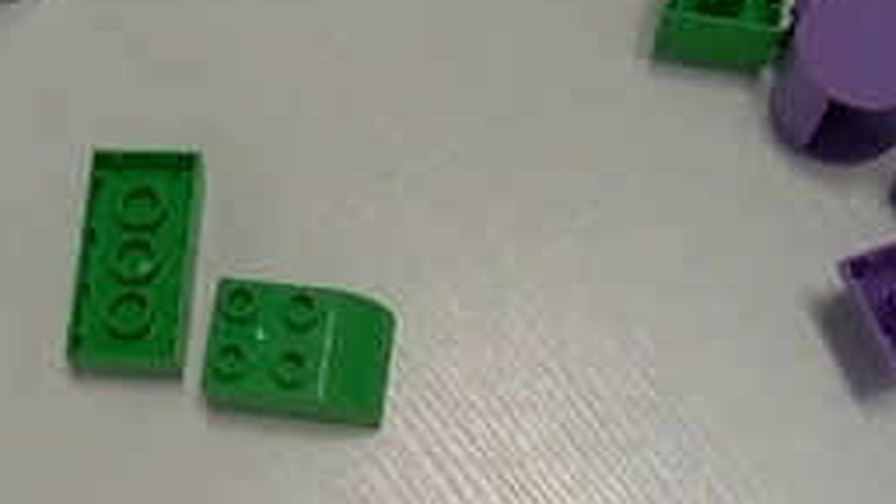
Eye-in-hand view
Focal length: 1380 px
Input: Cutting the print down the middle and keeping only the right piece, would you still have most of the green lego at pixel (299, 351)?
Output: no
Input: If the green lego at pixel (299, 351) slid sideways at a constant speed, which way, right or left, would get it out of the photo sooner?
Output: left
